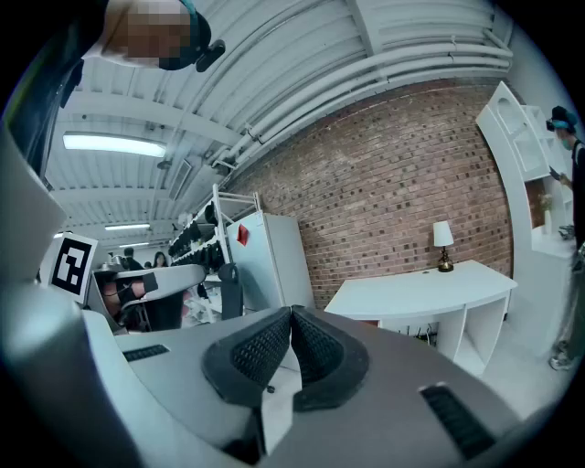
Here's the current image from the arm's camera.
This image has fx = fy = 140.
What distance is the spot at [221, 289] from the camera at (cm)? Number only.
Answer:
115.8
how far past the spot at [234, 292] is the spot at [338, 148], depth-wise
Measure in cm. Number only.
Answer:
26.0
What is the depth value of the spot at [392, 308] (cm)? Number only.
Answer:
64.4
Which is nearer to us in this shot, the spot at [242, 136] or the spot at [366, 245]?
Answer:
spot at [366, 245]
Find the distance between the spot at [281, 302] and the camera. Measure in cm. Number only.
Answer:
100.9
I want to know how far the spot at [221, 289] is from the spot at [234, 292]. Measure in cm. Number only.
Answer:
27.0
